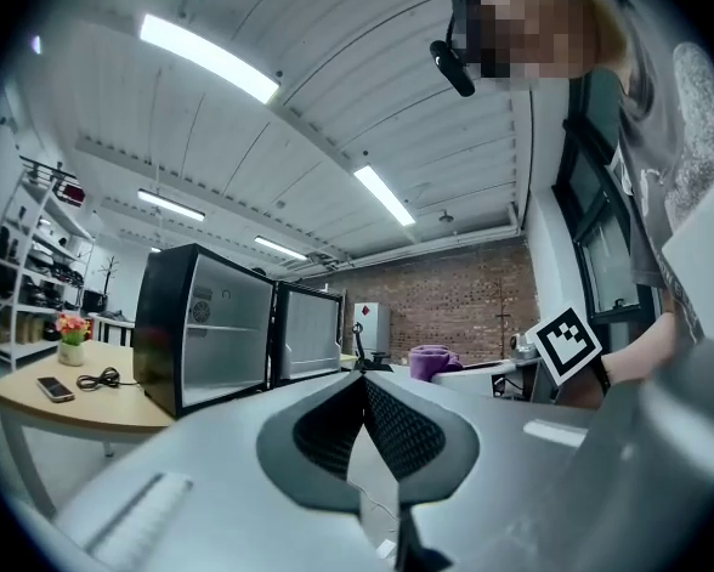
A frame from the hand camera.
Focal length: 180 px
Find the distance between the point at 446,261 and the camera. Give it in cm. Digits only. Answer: 321.4
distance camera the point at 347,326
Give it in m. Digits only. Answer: 4.107
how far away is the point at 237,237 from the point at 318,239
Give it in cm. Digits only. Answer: 181.9
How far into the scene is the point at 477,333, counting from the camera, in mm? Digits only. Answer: 2637
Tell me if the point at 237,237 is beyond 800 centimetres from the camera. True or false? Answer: false
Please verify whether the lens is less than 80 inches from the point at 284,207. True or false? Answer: false
